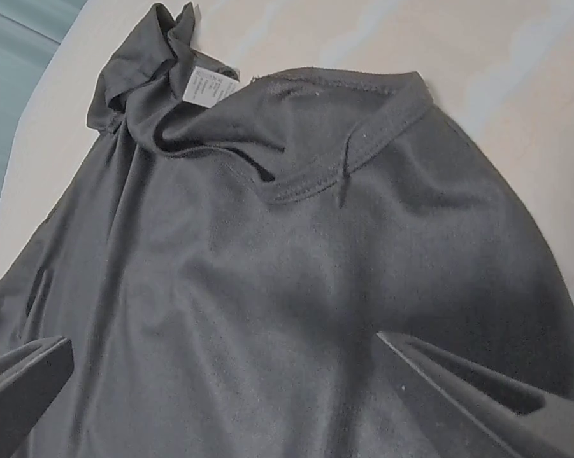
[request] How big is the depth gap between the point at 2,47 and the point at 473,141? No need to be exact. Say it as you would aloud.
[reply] ninety centimetres
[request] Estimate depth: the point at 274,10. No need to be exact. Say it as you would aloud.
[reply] nineteen centimetres
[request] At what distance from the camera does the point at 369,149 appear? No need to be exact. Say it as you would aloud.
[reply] thirteen centimetres
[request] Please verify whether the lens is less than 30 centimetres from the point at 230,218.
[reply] yes
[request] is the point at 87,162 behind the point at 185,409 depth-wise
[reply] yes
